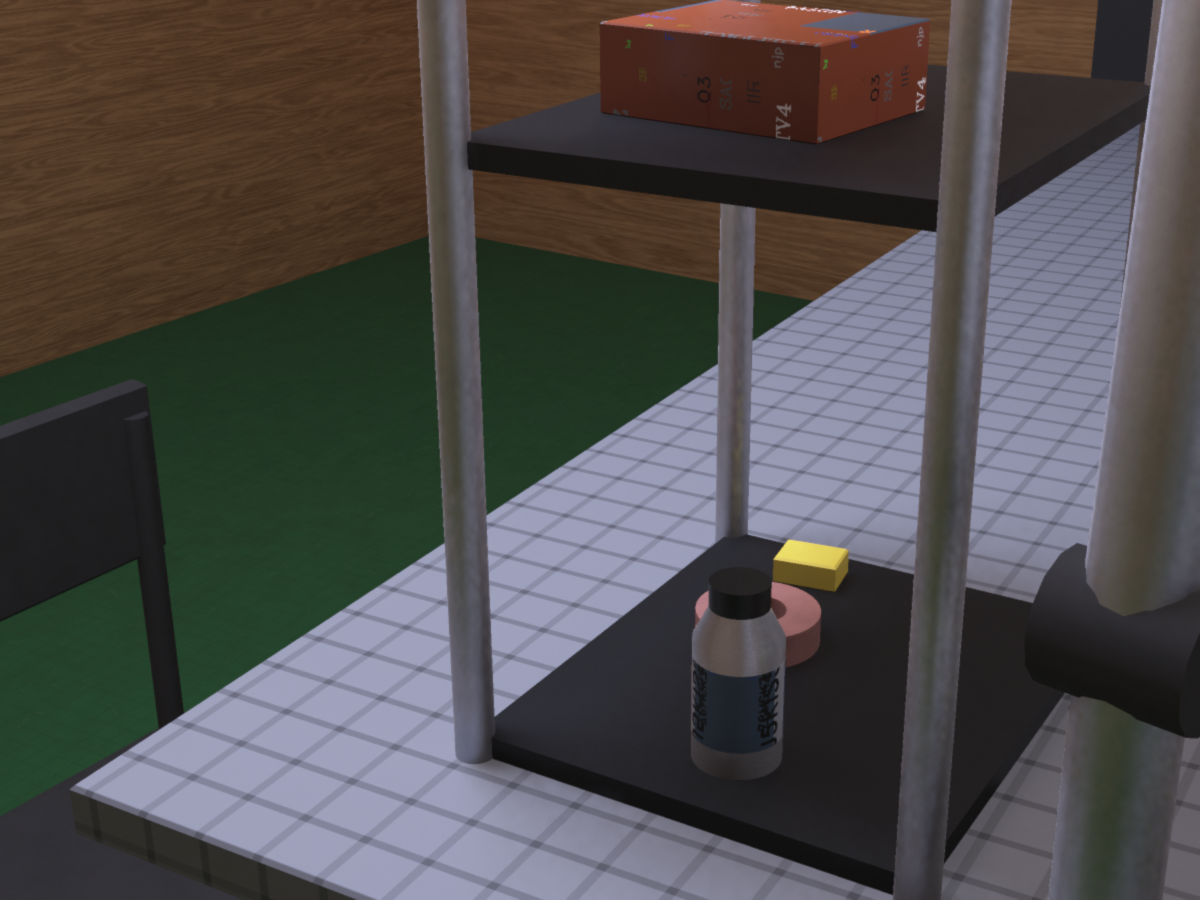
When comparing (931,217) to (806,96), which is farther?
(806,96)

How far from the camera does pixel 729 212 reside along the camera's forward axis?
998 millimetres

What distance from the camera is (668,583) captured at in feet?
3.34

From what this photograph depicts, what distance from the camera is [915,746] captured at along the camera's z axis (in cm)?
71.2

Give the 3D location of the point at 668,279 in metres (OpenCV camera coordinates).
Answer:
(0.201, -0.499, 4.958)

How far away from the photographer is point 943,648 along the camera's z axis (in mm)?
691

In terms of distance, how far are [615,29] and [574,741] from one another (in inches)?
13.77

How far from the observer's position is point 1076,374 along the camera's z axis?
4.552 feet

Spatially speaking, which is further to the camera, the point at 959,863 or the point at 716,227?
the point at 716,227

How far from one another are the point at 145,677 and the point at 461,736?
2.11 metres

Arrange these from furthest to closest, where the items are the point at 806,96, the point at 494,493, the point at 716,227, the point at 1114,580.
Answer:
the point at 716,227, the point at 494,493, the point at 806,96, the point at 1114,580

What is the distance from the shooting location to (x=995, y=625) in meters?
0.96

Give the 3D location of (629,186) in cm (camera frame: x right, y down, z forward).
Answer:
(1.2, -11.0, 70.7)

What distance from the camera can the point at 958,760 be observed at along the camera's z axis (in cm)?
83.5

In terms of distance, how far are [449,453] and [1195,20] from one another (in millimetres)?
401

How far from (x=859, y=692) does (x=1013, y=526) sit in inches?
10.60

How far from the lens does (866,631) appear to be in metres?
0.96
